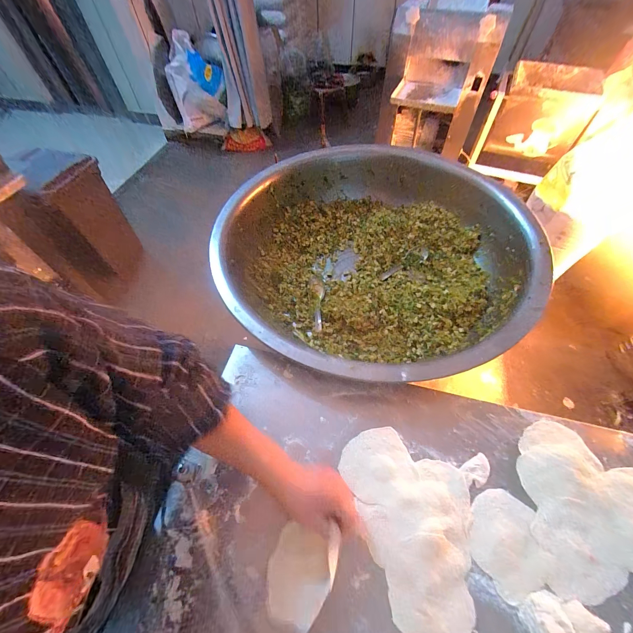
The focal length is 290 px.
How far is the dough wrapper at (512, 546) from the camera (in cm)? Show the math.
Edge pixels: (494, 488), (516, 605)
Real span ≈ 15.8 cm
Apparent span = √((516 - 494)² + (605 - 488)²) = 119 px
Depth = focal length × real span / apparent span = 290 × 15.8 / 119 = 38.5 cm
